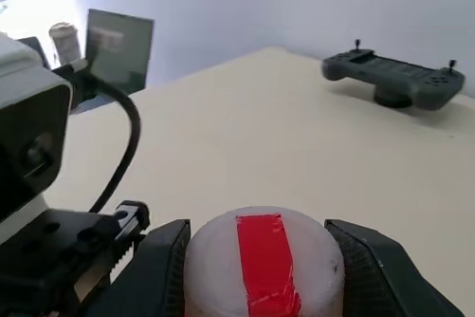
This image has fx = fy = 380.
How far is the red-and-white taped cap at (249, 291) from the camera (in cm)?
8.2
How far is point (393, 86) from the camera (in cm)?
52.7
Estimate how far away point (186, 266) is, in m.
0.09
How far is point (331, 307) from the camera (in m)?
0.08
